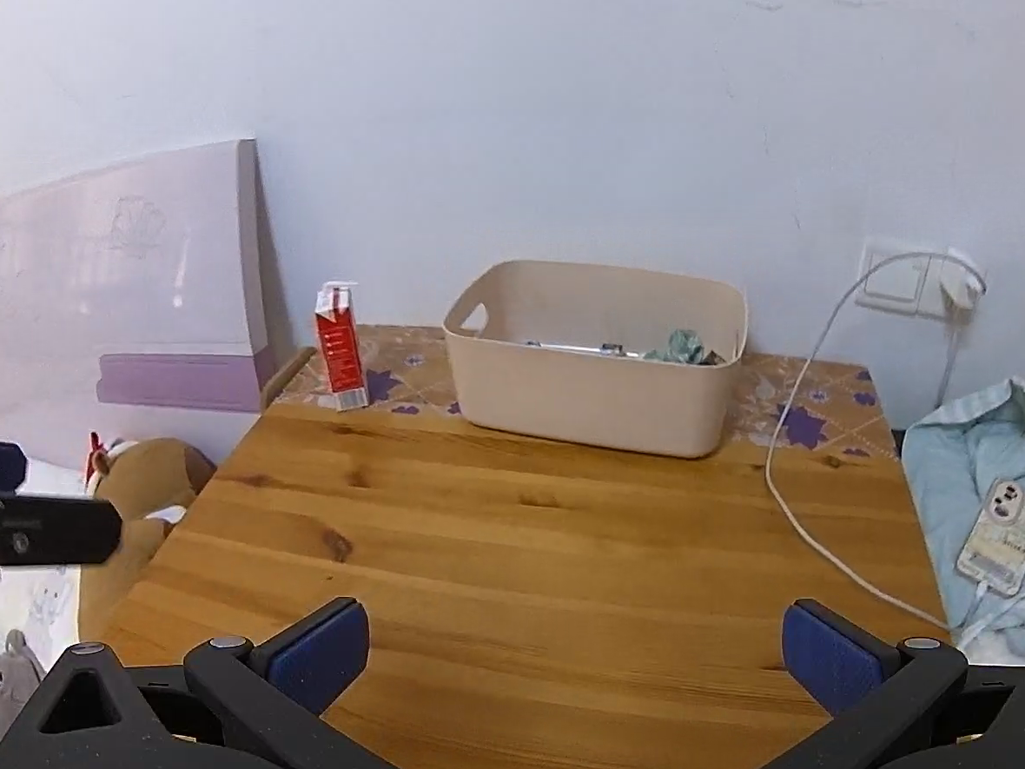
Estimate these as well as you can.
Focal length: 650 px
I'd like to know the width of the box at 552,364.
About 27.3 cm.

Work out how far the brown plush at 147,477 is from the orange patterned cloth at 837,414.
About 93.9 cm.

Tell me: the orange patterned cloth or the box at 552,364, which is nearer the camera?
The box.

